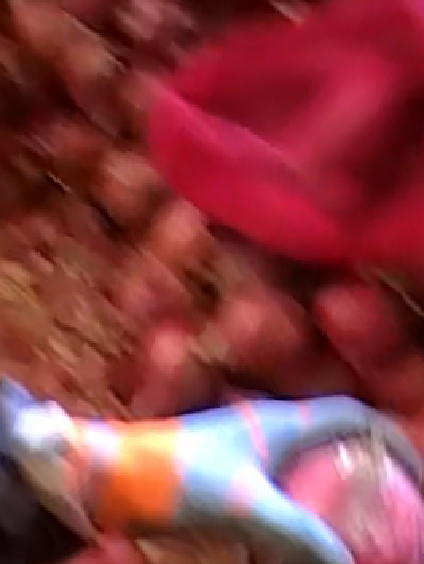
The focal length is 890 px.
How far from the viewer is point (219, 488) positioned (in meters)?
0.377

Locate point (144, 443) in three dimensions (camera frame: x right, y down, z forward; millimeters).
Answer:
(-31, 74, 401)

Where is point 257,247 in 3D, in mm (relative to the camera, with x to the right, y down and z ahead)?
(38, -28, 753)

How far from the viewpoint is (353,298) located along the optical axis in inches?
28.76

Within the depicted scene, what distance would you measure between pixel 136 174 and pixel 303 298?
21.8 centimetres

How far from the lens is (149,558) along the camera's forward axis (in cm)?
66.5

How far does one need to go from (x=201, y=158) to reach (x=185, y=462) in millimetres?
412

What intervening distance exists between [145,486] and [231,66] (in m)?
0.532

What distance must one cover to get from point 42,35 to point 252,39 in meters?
0.265

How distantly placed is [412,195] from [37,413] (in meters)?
0.423

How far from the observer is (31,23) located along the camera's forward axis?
0.957 m

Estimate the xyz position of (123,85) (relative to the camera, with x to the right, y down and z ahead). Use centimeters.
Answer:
(-8.2, -18.0, 85.4)

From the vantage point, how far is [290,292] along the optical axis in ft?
2.460

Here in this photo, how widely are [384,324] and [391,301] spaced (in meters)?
0.019

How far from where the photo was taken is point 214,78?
2.821 ft

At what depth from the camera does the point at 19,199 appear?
3.001 ft

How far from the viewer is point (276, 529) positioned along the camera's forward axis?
0.369 meters

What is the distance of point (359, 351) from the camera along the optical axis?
2.422 ft
